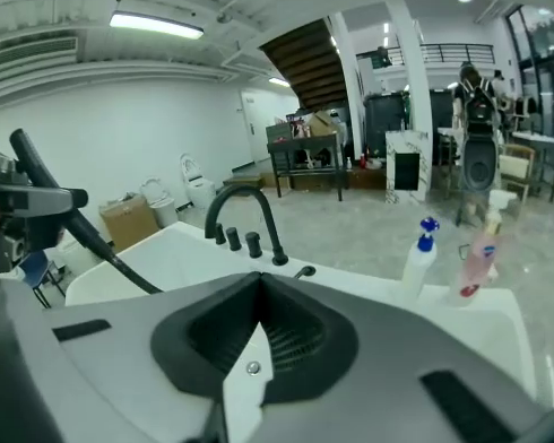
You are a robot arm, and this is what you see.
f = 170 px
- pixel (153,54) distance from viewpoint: 1.6 metres
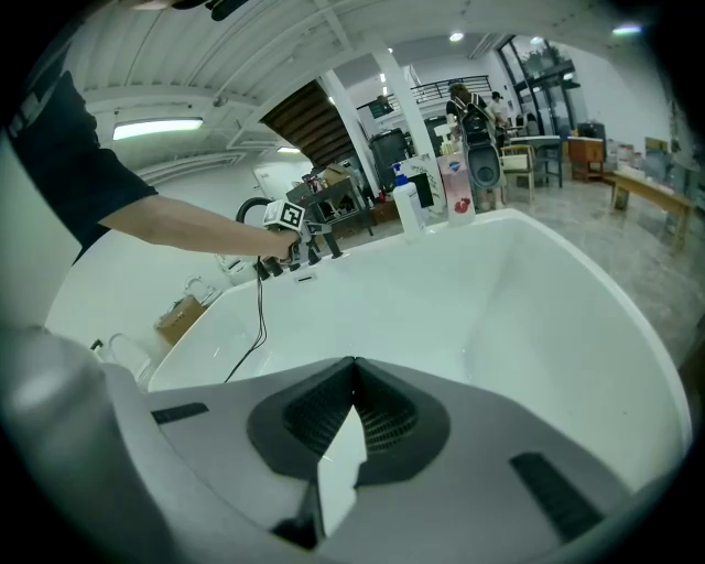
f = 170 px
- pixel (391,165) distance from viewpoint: 2.3 metres
